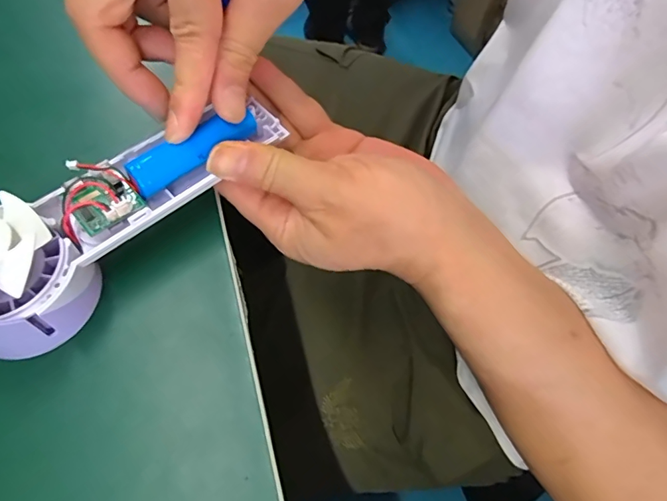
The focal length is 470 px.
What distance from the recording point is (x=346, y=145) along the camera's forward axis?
26.8 centimetres

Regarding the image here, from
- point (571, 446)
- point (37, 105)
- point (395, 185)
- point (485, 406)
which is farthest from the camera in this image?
point (485, 406)

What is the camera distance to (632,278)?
0.241m

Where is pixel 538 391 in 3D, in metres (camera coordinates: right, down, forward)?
(0.100, 0.069, 0.237)

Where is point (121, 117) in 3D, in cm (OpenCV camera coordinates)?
(-13.4, -8.4, 29.0)

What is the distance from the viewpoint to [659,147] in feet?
0.660

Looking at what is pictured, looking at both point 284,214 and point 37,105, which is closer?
point 284,214

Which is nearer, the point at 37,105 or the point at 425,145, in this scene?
the point at 37,105

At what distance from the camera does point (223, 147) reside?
21.0cm

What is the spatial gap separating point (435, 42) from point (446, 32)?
0.155 feet

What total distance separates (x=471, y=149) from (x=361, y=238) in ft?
0.446

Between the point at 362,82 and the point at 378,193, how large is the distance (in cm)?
33.1

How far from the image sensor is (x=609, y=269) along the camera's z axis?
0.257 metres

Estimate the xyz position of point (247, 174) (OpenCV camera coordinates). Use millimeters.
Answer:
(-40, -36, 218)

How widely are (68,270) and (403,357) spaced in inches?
9.11

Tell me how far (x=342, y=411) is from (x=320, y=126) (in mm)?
196

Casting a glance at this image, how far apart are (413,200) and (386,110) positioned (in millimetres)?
278

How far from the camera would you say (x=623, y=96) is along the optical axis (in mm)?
239

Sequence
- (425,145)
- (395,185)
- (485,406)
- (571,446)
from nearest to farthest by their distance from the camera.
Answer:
(395,185)
(571,446)
(485,406)
(425,145)

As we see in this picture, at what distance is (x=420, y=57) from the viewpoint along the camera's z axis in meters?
1.611

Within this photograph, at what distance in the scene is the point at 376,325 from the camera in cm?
35.3

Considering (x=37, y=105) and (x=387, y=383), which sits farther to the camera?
(x=387, y=383)

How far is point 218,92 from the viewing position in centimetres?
21.4
